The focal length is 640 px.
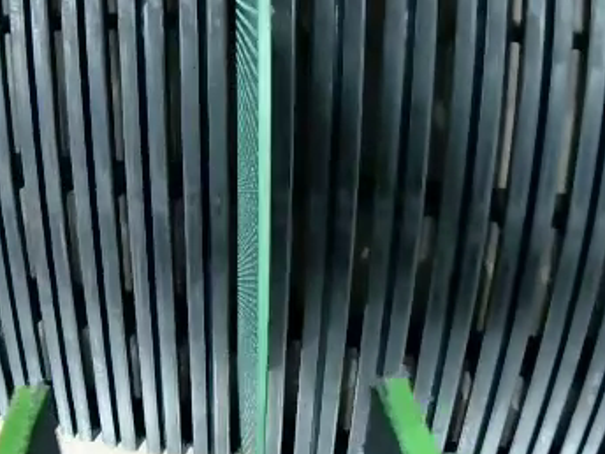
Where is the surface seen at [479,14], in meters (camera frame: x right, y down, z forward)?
(0.041, -0.048, 0.136)

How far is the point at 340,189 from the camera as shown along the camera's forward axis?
0.154 meters

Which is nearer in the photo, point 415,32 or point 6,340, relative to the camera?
point 415,32

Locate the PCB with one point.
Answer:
[252, 236]

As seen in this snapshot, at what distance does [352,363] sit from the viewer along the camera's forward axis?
0.173 m

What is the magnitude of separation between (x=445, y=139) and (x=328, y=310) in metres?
0.054

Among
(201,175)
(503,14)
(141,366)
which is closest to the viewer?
(503,14)

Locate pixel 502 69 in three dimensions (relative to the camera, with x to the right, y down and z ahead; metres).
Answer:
(0.046, -0.035, 0.138)

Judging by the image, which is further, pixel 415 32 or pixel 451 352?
pixel 451 352

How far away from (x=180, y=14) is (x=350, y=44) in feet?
0.133

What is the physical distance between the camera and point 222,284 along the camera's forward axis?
16.7 centimetres

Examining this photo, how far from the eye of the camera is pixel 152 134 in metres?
0.154

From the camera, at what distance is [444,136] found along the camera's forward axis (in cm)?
14.9

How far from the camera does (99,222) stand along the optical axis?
0.167 metres

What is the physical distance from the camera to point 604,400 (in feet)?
0.530

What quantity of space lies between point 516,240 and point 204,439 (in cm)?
10.9

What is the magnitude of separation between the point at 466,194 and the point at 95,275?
0.335 feet

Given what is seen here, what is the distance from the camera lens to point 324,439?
7.13 inches
